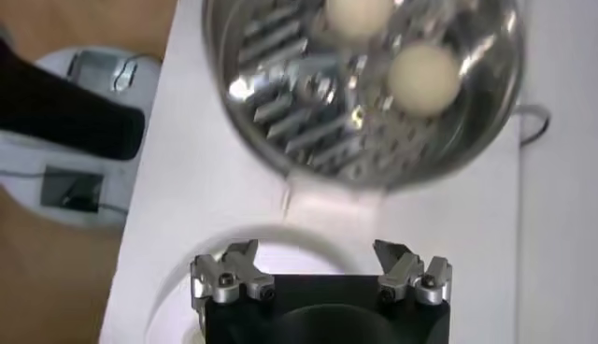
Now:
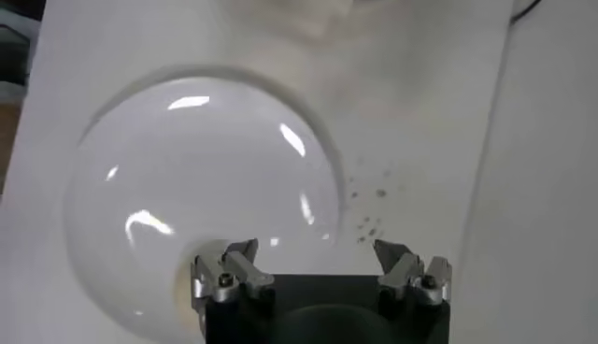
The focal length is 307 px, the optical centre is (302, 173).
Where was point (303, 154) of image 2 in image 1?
hidden
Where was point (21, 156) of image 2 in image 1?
[111, 320]
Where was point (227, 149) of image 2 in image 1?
hidden
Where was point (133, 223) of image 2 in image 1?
out of view
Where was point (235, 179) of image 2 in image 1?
hidden
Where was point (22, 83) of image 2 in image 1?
[95, 210]
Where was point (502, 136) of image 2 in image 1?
[533, 252]
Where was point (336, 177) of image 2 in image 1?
hidden
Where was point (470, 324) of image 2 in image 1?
out of view
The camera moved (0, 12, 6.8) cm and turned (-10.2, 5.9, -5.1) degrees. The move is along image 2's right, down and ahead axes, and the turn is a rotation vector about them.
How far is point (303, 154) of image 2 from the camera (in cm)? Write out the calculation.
Same point in image 1: hidden, so can't triangulate
Depth ≈ 38.6 cm
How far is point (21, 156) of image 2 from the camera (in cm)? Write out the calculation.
Same point in image 1: (111, 320)
Lens distortion: small
Corrected for the turn = (111, 320) rotated by (10.2, -5.9, 5.1) degrees = (68, 247)
Shift in y = 247 - 156 = 91 px
Pixels from centre = 247 - 173 = 74 px
Depth = (focal length · move down - pixels from centre · move ahead) / shift = (307 · 12 - 74 · 6.8) / 91 = (3684 - 503.2) / 91 = 3180.8 / 91 = 35.0 cm
